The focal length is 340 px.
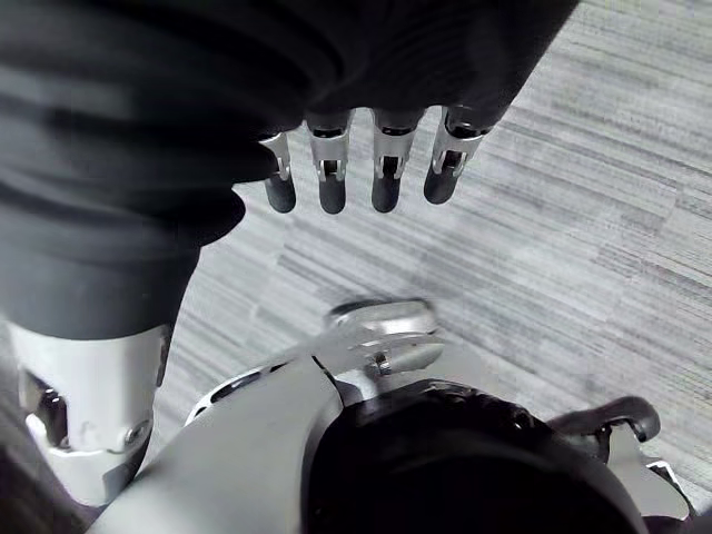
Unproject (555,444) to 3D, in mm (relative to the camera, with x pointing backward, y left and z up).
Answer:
(-177, -110, -87)

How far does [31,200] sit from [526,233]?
0.61m

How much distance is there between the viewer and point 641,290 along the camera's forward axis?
512 millimetres

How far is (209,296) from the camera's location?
70.6 centimetres

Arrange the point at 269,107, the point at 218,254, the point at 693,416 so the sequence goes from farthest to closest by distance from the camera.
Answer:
the point at 218,254, the point at 693,416, the point at 269,107

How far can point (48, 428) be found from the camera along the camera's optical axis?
0.253ft

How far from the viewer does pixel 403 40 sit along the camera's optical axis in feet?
0.16

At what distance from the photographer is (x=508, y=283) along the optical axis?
1.829ft

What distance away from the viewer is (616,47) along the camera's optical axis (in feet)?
1.69

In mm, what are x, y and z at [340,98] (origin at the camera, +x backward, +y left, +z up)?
(-61, 1, 33)

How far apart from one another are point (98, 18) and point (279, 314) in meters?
0.65

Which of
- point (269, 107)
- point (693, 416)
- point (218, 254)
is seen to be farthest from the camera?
point (218, 254)

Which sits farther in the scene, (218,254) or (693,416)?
(218,254)

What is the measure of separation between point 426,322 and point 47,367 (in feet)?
1.81

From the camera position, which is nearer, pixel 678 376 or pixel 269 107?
pixel 269 107

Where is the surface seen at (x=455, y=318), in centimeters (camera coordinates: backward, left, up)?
(-58.0, -18.6, -6.8)

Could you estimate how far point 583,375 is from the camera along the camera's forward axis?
524 mm

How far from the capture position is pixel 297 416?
5.78 inches

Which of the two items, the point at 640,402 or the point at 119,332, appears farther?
the point at 640,402

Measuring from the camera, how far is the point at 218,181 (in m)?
0.05

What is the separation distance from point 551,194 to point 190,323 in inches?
28.59

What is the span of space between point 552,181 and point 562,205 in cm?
4.1
